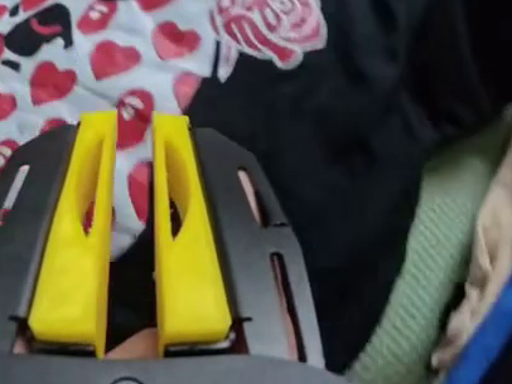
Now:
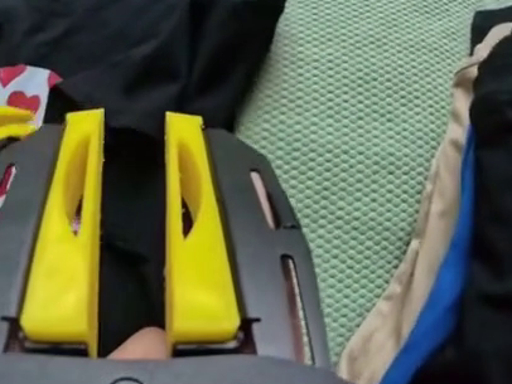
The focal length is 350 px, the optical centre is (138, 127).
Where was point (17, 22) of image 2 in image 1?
out of view
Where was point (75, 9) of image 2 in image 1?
out of view
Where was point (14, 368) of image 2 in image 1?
on the gripper
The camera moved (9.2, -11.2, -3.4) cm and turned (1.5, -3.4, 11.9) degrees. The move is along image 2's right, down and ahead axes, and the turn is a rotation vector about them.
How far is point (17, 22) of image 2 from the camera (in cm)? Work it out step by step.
Match in image 1: out of view, so can't triangulate
Estimated depth ≈ 33.9 cm
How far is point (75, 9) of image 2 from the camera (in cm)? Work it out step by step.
Match in image 1: out of view, so can't triangulate
Estimated depth ≈ 32.7 cm
